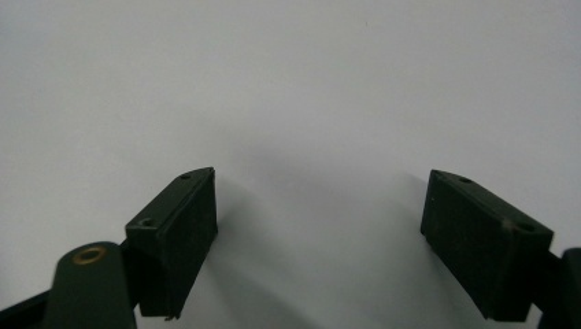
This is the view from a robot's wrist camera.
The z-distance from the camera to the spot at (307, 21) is 164mm.
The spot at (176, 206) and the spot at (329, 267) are 57mm apart.
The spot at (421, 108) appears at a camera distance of 133mm.
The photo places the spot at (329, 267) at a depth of 100mm.
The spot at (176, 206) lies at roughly 66mm from the camera.
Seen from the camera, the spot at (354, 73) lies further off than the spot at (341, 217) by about 35mm.
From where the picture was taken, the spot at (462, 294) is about 96mm away.
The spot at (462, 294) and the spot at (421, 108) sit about 77mm from each other.
